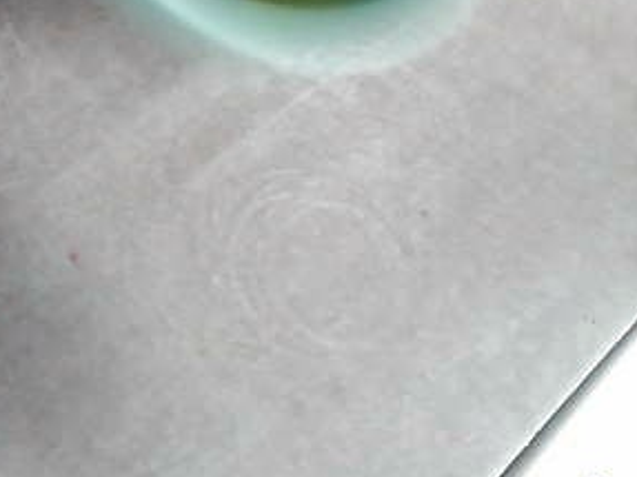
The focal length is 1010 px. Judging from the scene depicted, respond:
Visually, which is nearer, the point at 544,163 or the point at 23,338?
the point at 23,338

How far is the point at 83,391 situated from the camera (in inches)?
11.88

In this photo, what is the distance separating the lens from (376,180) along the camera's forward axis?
36.2 centimetres

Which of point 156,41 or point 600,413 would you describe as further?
point 600,413

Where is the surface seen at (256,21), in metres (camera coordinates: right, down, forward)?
(-0.017, -0.059, 0.277)

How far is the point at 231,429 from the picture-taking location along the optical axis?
12.43 inches

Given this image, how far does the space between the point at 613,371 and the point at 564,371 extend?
2.3 centimetres

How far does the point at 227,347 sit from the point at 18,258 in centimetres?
6.9

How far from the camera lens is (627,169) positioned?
16.07 inches

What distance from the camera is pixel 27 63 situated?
32.6cm

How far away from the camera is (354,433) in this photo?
33.0 centimetres

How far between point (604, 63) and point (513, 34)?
4.4 cm

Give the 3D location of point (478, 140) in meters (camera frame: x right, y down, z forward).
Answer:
(0.061, -0.037, 0.385)

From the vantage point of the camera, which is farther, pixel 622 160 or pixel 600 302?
pixel 622 160

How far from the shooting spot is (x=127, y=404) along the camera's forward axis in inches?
12.03

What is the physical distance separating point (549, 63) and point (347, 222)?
0.12m

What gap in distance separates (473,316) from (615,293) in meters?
0.07

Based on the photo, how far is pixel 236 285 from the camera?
0.33 m

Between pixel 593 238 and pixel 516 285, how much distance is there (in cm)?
4.3

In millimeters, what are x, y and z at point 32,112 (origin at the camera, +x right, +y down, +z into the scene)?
(-90, -40, 322)

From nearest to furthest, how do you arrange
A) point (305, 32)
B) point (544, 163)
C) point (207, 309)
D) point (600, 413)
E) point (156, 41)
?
point (305, 32), point (207, 309), point (156, 41), point (600, 413), point (544, 163)

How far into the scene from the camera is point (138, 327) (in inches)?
12.36

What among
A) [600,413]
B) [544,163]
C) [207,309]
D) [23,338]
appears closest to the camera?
[23,338]
